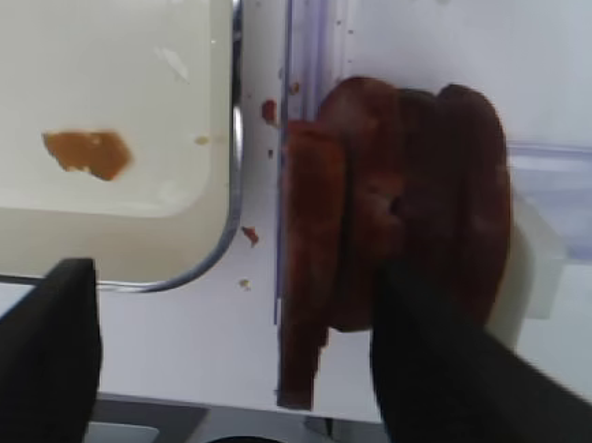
1. How far apart are the jaw tips and the small orange-brown crumb, in centimeters?
It's 9.5 centimetres.
2. Which is closer to the gripper's jaws: the meat patties, or the tray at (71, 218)?
It's the meat patties that's closer.
